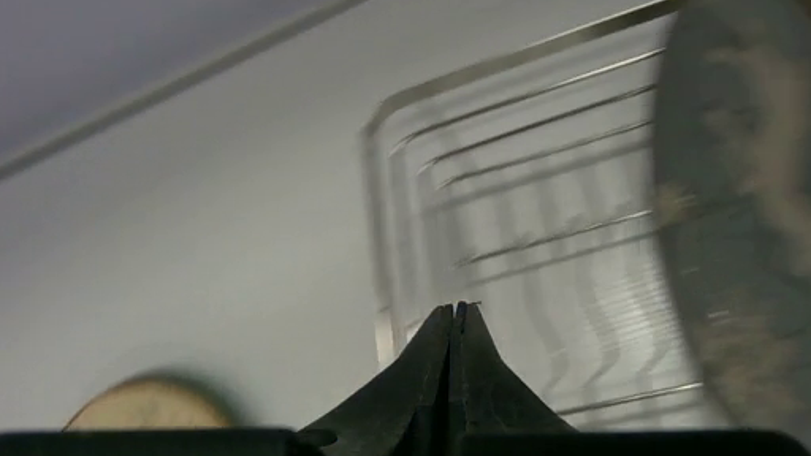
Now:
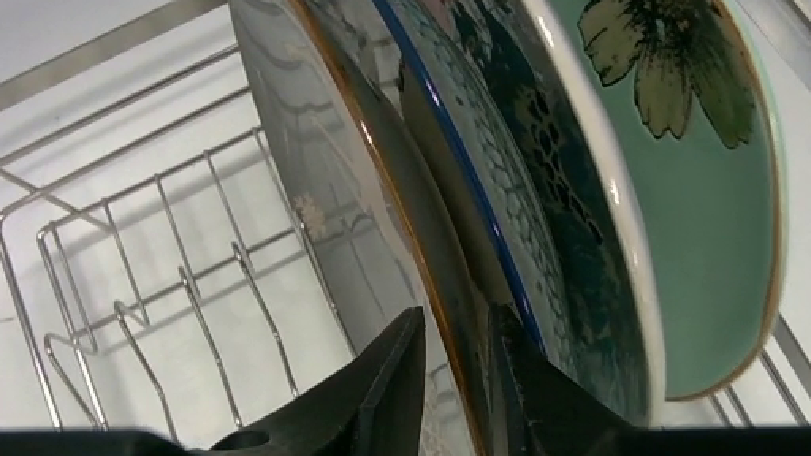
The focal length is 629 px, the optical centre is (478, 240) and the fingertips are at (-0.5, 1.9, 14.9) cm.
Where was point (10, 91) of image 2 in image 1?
[474, 71]
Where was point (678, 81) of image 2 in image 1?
out of view
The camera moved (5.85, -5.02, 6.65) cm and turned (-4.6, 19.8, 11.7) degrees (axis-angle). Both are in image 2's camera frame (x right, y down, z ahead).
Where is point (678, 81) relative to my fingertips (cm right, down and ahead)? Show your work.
Match in image 1: out of view, so can't triangulate
Depth ≈ 18.7 cm
Right of the camera = (x − centre x) × depth / focal length = (678 − 478) × 18.7 / 629 = 5.9 cm
Down from the camera = (y − centre y) × depth / focal length = (81 − 240) × 18.7 / 629 = -4.7 cm
Offset = (right, down, depth) − fingertips = (5.9, -4.7, 18.7) − (-0.5, 1.9, 14.9) = (6.4, -6.6, 3.8) cm
Between the fingers? no
